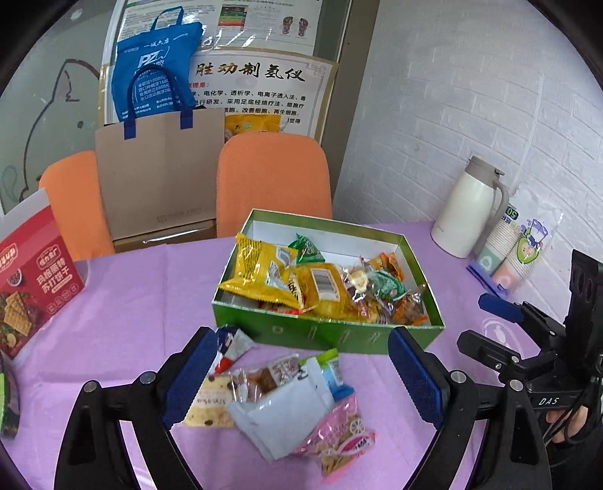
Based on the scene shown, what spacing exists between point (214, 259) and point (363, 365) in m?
0.284

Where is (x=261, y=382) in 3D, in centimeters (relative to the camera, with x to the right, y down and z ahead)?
(-4.3, 12.2, 21.8)

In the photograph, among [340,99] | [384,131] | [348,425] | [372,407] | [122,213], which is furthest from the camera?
[340,99]

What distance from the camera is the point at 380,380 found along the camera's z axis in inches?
10.02

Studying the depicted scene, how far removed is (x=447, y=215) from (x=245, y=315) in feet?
1.755

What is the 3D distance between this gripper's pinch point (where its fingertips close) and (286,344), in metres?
0.153

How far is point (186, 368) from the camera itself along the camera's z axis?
0.245 ft

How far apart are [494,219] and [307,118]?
32.99 inches

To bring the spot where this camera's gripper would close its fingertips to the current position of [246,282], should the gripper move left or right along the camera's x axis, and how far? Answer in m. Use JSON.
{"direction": "left", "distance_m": 0.061}

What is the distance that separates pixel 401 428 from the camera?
0.671 ft

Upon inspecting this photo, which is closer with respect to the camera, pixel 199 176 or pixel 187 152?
pixel 187 152

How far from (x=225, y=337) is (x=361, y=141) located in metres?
0.988

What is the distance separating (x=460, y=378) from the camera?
6.4 centimetres

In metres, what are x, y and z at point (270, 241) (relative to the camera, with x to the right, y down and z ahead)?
(-0.058, -0.044, 0.421)

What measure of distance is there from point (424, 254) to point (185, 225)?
0.719 m

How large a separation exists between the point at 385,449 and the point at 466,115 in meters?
0.790

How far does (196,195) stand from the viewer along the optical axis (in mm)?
669

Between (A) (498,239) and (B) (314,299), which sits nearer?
(B) (314,299)

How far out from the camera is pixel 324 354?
0.839ft

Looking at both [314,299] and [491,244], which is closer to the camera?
[314,299]

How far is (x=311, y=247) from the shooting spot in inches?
15.20

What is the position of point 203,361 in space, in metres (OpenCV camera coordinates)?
(-0.043, 0.042, 0.088)

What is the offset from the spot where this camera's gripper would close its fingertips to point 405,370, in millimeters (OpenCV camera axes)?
(46, 12, -42)

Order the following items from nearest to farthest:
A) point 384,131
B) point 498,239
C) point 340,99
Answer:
point 498,239 < point 384,131 < point 340,99

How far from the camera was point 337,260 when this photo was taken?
42.0 centimetres

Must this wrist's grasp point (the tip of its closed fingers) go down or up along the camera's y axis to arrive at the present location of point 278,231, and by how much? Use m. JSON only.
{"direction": "up", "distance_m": 0.095}

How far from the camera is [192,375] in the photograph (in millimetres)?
78
